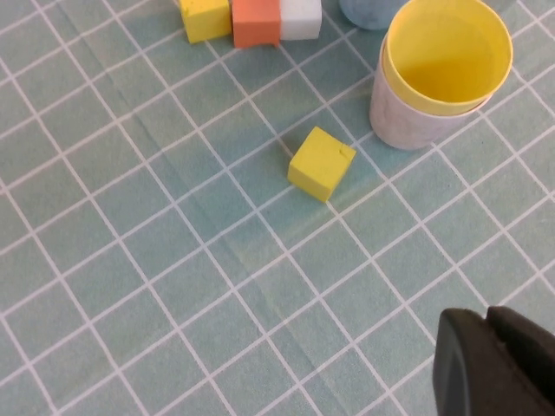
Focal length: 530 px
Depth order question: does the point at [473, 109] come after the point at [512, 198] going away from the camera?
no
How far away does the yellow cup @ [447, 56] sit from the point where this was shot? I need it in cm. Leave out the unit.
37.4
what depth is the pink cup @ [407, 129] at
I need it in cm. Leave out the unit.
36.3
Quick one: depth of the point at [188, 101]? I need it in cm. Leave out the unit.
41.9
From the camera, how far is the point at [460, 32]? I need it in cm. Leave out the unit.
35.3
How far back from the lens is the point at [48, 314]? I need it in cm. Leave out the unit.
37.6
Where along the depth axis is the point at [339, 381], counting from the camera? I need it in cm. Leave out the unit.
37.0
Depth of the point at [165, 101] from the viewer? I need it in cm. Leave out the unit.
41.9
